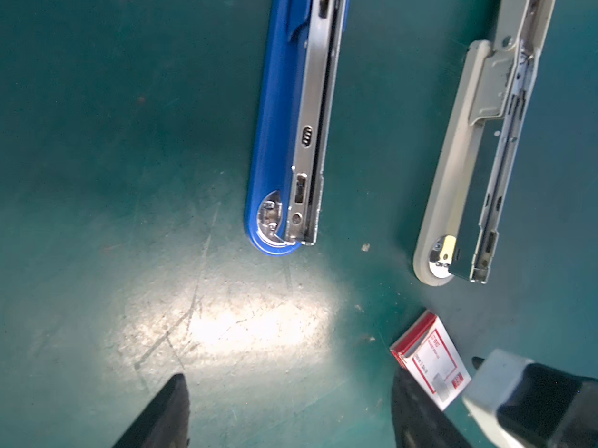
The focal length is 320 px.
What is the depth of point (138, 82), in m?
0.147
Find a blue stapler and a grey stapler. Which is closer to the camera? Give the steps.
Blue stapler: at (296, 85), depth: about 15.2 cm
Grey stapler: at (491, 90), depth: about 19.6 cm
Comparison: 15.2 < 19.6
Closer: blue stapler
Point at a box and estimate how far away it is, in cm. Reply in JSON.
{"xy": [430, 360], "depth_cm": 22.8}
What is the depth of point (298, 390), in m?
0.208
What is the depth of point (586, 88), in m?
0.258
